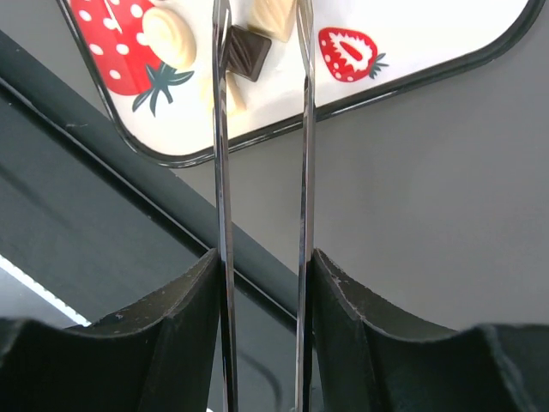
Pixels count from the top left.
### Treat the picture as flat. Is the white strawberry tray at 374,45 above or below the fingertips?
above

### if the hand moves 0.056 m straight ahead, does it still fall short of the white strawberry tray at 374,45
yes

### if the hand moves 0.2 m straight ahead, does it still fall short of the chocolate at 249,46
no

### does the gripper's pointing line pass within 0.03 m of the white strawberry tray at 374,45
no

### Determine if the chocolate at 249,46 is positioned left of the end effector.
yes

